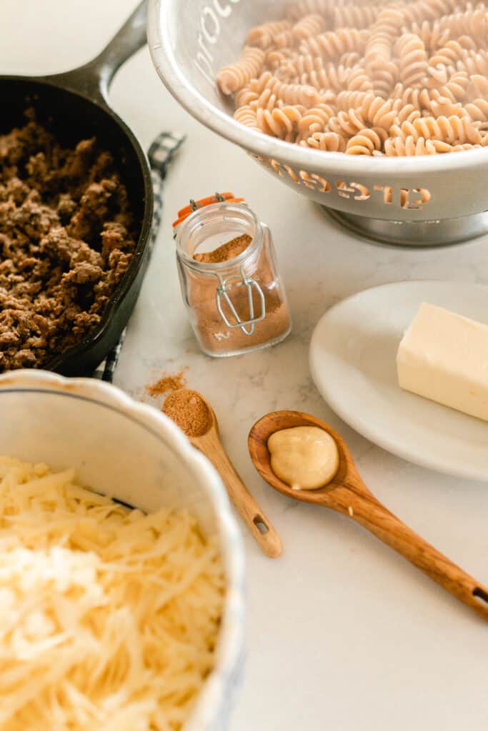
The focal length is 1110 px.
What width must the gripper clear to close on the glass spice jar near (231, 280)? 2.1 inches
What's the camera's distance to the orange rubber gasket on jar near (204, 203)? 24.5 inches
